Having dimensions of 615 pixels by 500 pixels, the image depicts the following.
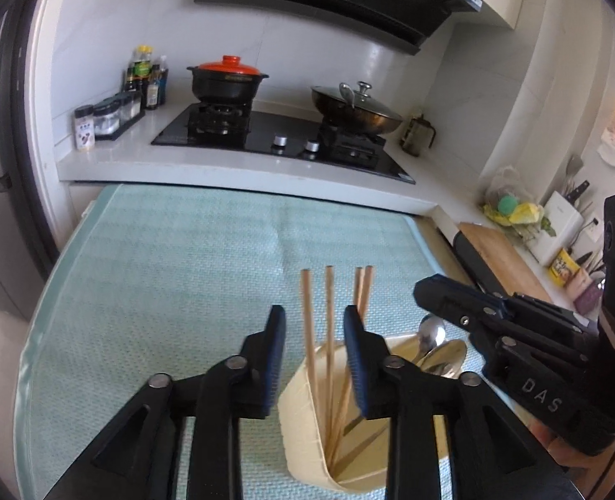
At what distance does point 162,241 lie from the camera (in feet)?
1.268

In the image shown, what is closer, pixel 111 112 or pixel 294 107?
pixel 111 112

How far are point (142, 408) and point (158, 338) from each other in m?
0.264

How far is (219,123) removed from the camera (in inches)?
25.24

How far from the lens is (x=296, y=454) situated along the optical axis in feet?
0.596

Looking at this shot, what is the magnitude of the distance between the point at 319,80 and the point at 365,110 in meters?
0.415

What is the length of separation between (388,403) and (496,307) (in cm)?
8.6

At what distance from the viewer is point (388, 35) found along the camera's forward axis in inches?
27.18

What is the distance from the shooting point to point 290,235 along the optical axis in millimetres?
489

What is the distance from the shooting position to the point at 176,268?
358 mm

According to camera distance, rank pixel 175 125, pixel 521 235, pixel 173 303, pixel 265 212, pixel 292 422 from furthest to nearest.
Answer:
pixel 521 235 → pixel 175 125 → pixel 265 212 → pixel 173 303 → pixel 292 422

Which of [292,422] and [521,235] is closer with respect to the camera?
[292,422]

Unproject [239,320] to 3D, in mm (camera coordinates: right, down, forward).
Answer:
(-91, 95, 330)

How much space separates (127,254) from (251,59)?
858mm

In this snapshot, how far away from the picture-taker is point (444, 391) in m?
0.066

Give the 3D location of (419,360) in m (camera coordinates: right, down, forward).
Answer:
(0.107, 0.106, 0.215)

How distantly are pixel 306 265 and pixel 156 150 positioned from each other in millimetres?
436

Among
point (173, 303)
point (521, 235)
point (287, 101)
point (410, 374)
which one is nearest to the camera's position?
point (410, 374)

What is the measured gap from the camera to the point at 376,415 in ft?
0.219

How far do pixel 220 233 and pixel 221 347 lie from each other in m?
0.215

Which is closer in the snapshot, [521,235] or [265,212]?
[265,212]

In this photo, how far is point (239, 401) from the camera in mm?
70

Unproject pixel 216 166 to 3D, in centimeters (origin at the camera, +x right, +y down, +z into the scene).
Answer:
(-18.9, -17.3, 49.7)
